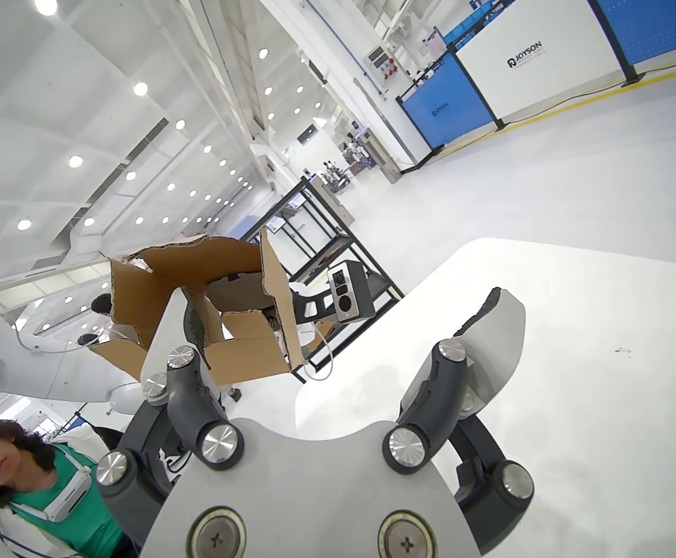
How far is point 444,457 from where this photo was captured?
294 millimetres

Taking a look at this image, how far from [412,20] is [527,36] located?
2.92 meters

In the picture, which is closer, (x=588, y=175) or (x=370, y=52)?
(x=588, y=175)

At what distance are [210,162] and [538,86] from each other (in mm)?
5614

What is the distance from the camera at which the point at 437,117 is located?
11.511 feet

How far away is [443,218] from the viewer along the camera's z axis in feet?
7.45

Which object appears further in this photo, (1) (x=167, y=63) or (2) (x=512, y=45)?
(1) (x=167, y=63)

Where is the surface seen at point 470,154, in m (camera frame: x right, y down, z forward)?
(1.900, -1.568, 3.122)

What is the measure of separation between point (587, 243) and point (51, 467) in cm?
214.7

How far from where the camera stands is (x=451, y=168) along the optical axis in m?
3.19

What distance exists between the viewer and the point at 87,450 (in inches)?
29.11

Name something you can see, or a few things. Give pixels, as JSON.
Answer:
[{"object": "black rack", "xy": [328, 222]}, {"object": "table", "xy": [527, 343]}, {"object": "open carton", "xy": [210, 276]}]

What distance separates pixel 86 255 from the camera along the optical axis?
4.72 metres

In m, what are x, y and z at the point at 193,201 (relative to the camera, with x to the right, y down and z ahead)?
(-2.838, -1.630, 5.534)

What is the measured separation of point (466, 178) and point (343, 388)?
289.3 cm

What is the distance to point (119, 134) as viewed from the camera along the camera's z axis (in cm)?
353.0

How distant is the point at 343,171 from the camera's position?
5.32 metres

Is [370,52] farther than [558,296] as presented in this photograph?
Yes
